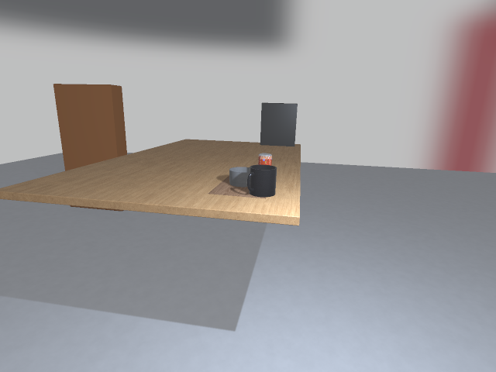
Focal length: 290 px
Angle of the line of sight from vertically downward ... 75 degrees
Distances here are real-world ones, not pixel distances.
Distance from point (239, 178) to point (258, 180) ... 148 millimeters
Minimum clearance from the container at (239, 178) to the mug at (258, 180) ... 53 millimeters
